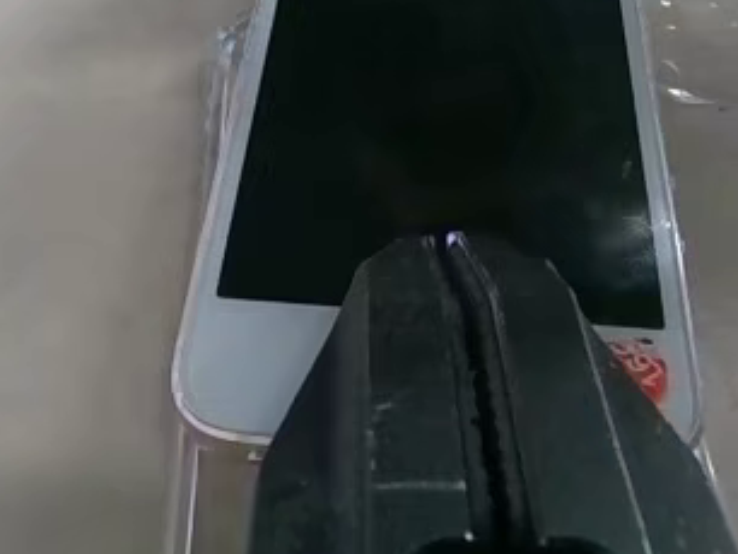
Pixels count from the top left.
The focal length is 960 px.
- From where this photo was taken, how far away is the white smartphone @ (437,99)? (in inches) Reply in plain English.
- Maybe 4.9 in.
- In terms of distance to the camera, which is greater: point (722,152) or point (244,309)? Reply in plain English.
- Probably point (722,152).
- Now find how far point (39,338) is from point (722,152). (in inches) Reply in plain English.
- Approximately 3.9 in.
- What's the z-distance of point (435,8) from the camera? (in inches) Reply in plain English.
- It's 5.2 in away.
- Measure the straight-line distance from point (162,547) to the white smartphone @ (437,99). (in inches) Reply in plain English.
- My estimate is 2.5 in.
